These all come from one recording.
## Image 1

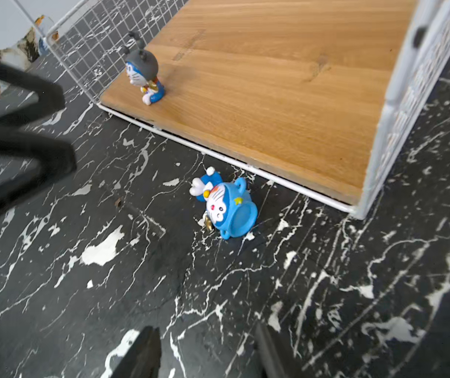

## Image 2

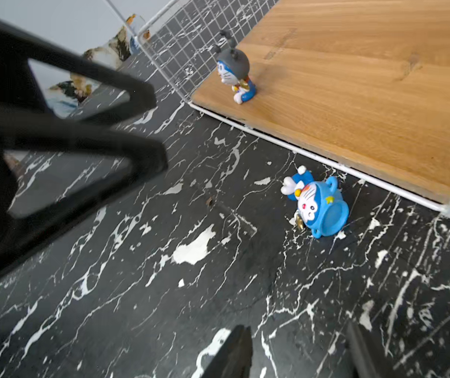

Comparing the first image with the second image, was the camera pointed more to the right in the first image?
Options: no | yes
yes
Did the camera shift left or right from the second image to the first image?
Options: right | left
right
